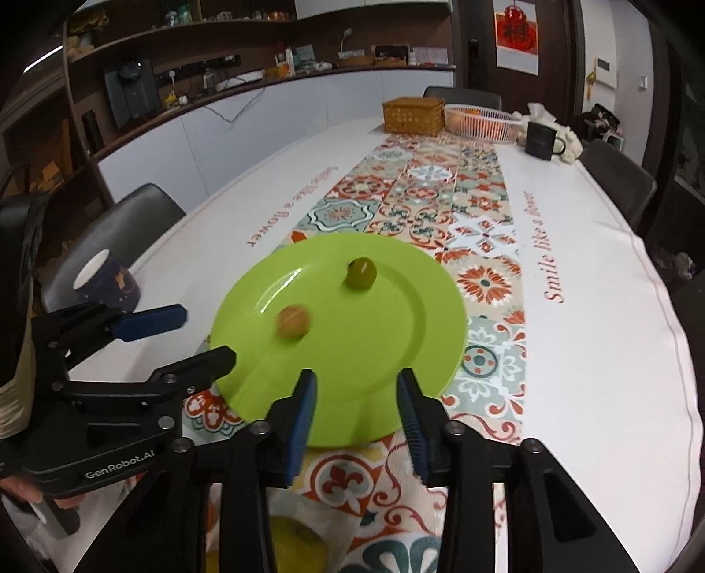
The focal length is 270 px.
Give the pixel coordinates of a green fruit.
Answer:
(361, 273)

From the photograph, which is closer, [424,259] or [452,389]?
[452,389]

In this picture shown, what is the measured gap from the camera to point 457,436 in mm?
67

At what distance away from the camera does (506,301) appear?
9.18 inches

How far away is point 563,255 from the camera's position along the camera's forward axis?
10.62 inches

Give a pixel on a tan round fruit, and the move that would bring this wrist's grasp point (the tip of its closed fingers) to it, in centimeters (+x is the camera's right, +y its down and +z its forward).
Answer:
(292,321), offset (-5.3, -2.2, 8.5)

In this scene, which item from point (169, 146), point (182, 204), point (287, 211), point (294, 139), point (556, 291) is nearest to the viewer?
point (556, 291)

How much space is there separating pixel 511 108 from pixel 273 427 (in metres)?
2.377

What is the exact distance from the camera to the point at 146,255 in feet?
1.229

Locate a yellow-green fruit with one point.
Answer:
(295, 546)

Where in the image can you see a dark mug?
(109, 282)

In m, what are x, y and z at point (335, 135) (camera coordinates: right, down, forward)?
(-0.064, -0.511, 0.712)

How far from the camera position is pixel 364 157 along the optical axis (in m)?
0.529

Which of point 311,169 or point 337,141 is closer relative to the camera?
point 311,169

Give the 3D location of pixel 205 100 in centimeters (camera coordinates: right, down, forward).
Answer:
(-62.7, -84.1, 75.8)

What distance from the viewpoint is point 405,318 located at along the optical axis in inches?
8.88

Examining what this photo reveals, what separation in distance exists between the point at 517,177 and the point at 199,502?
1.978 feet

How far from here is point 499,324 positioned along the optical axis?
218 mm

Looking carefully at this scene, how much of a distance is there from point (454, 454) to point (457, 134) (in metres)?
0.844

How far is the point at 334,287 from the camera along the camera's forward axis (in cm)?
26.1

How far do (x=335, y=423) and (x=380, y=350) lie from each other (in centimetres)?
6.9
